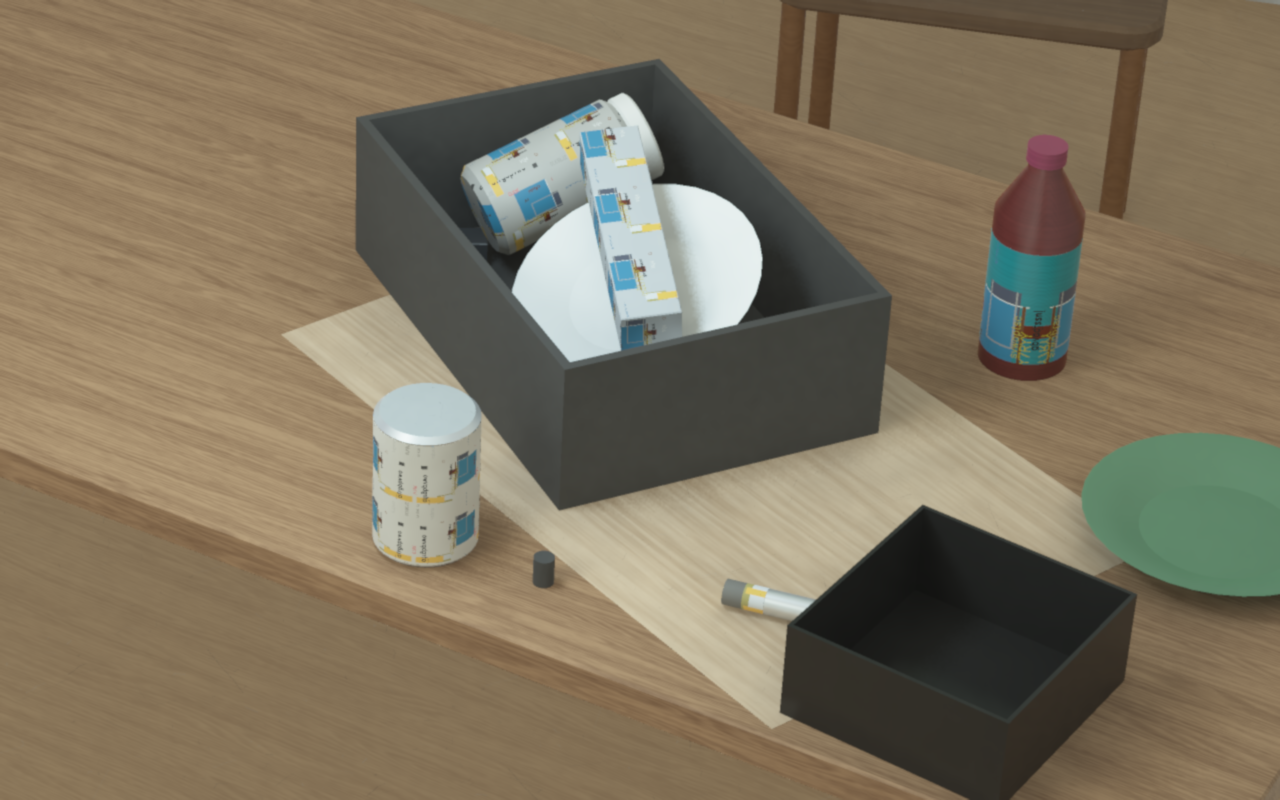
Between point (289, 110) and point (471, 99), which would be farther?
point (289, 110)

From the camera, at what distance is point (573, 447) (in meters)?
2.593

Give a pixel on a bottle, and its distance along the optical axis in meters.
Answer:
[1032,268], 2.731 meters

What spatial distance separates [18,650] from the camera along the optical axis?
3.781m

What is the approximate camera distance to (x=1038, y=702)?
2.356 meters

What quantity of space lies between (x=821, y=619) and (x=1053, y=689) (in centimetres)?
16.4

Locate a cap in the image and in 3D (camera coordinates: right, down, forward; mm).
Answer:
(543, 569), at (-66, 116, 2532)

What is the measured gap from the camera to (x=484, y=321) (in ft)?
8.769

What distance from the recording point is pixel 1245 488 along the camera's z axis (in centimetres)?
267.2

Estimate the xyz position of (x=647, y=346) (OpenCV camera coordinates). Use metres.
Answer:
(0.005, -0.037, 2.581)

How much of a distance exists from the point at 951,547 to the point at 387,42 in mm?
894

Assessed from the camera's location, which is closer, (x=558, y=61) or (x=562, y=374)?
(x=562, y=374)

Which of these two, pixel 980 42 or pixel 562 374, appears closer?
pixel 562 374

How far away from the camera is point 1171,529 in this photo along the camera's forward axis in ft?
8.618

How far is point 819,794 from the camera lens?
3649mm

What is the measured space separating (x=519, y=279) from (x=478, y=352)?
82 mm

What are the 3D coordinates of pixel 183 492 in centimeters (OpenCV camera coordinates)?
(-32.4, 6.6, 261.6)

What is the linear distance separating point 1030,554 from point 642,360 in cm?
30.9

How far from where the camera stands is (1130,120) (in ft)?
13.491
